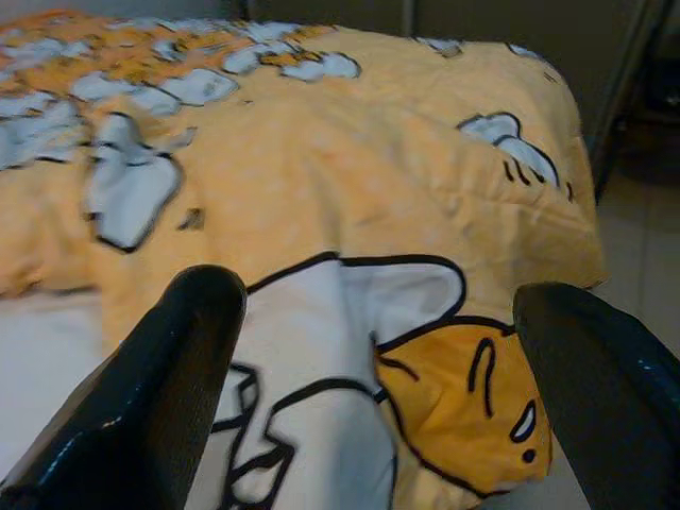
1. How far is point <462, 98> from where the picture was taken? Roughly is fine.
533 millimetres
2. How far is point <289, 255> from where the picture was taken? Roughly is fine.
273 millimetres
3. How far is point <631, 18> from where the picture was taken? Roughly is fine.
1061 millimetres
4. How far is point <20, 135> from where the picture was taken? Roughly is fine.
519 millimetres
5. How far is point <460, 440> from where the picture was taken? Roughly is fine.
287 millimetres
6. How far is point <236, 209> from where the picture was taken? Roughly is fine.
302 millimetres
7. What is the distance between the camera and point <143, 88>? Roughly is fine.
628 millimetres
